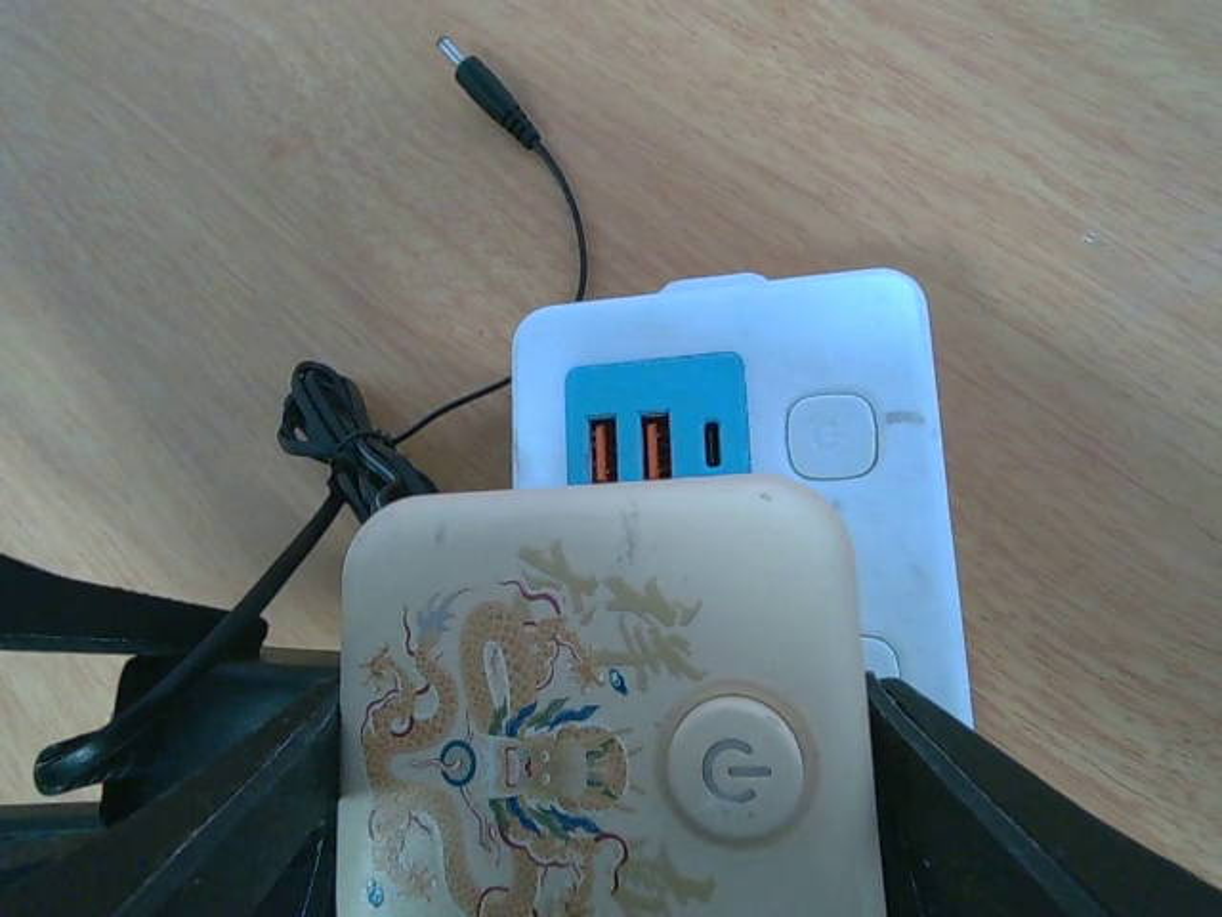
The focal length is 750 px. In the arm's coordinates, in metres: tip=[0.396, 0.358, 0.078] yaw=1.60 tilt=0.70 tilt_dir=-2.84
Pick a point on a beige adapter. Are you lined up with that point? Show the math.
Beige adapter: pixel (604, 682)
Spot straight below the gripper: (610, 719)
Gap right in the image ~ 0.005 m
Gap up in the image ~ 0.007 m
Image right, in the arm's axes = (cos(yaw), sin(yaw)) = (cos(1.60), sin(1.60)) = (-0.029, 1.000)
Image up, in the arm's axes = (-sin(yaw), cos(yaw)) = (-1.000, -0.029)
Move = gap right * image right + gap up * image up = 0.005 * (-0.029, 1.000) + 0.007 * (-1.000, -0.029) = (-0.007, 0.005) m
Target = tip + move = (0.396, 0.358) + (-0.007, 0.005) = (0.389, 0.363) m
Distance to move = sqrt((-0.007)**2 + 0.005**2) = 0.009 m
Lined up (within 0.02 m)? 0.009 < 0.02, so yes
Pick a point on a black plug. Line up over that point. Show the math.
Black plug: pixel (472, 75)
Spot straight below the gripper: (610, 719)
Gap right in the image ~ -0.049 m
Gap up in the image ~ 0.147 m
Image right, in the arm's axes = (cos(yaw), sin(yaw)) = (cos(1.60), sin(1.60)) = (-0.029, 1.000)
Image up, in the arm's axes = (-sin(yaw), cos(yaw)) = (-1.000, -0.029)
Move = gap right * image right + gap up * image up = -0.049 * (-0.029, 1.000) + 0.147 * (-1.000, -0.029) = (-0.146, -0.053) m
Target = tip + move = (0.396, 0.358) + (-0.146, -0.053) = (0.250, 0.305) m
Distance to move = sqrt((-0.146)**2 + (-0.053)**2) = 0.155 m
Lined up already (within 0.02 m)? 0.155 >= 0.02, so no
